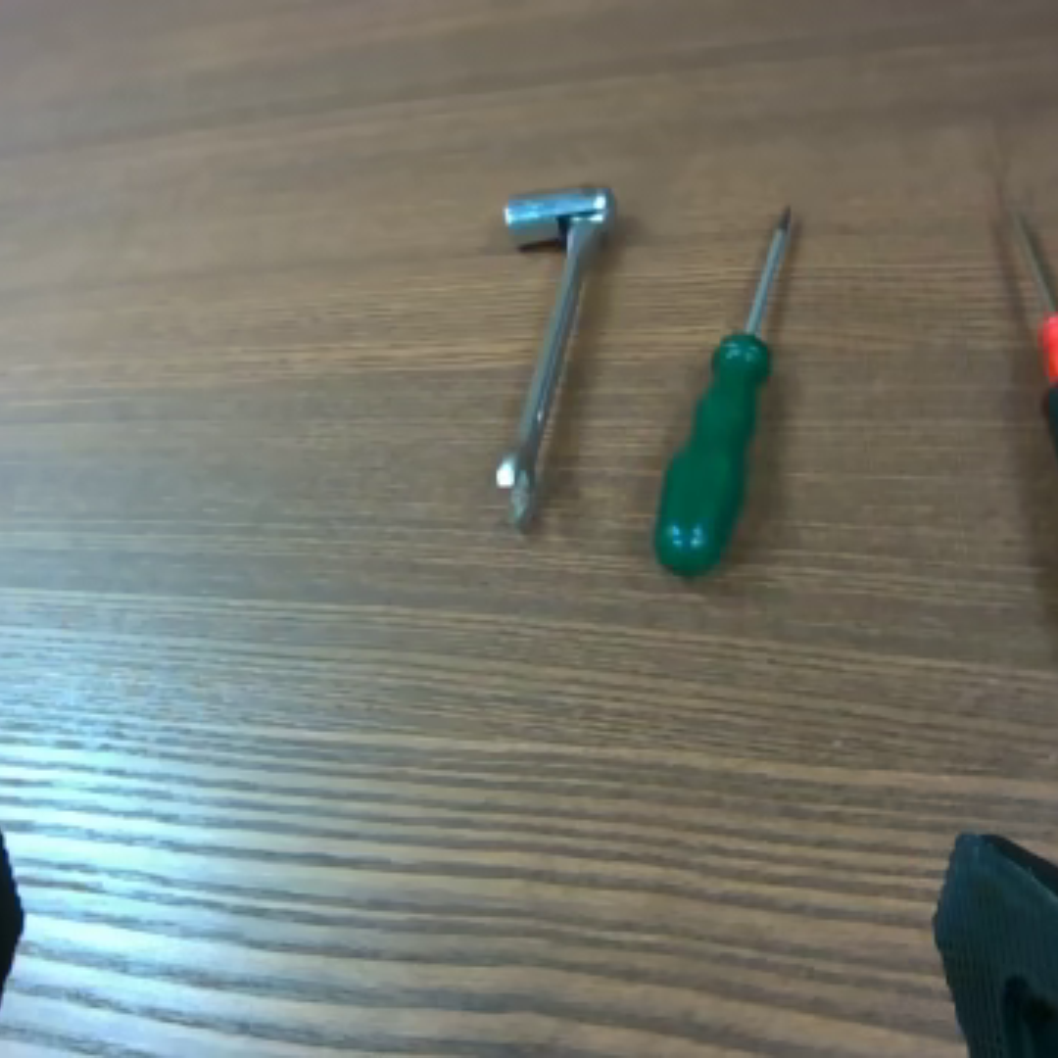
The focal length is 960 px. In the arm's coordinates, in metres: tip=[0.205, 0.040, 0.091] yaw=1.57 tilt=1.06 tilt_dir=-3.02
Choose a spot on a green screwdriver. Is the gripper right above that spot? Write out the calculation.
Green screwdriver: pixel (703, 483)
Where the gripper would land: (594, 1034)
Error right in the picture ≈ 0.035 m
Error up in the picture ≈ 0.113 m
Picture right, in the arm's axes = (cos(yaw), sin(yaw)) = (cos(1.57), sin(1.57)) = (0.001, 1.000)
Picture up, in the arm's axes = (-sin(yaw), cos(yaw)) = (-1.000, 0.001)
Move = error right × picture right + error up × picture up = 0.035 × (0.001, 1.000) + 0.113 × (-1.000, 0.001) = (-0.113, 0.035) m
New position = tip + move = (0.205, 0.040) + (-0.113, 0.035) = (0.092, 0.075) m
Length of the move = √((-0.113)² + 0.035²) = 0.118 m
Lined up (within 0.02 m)? 0.118 ≥ 0.02, so no
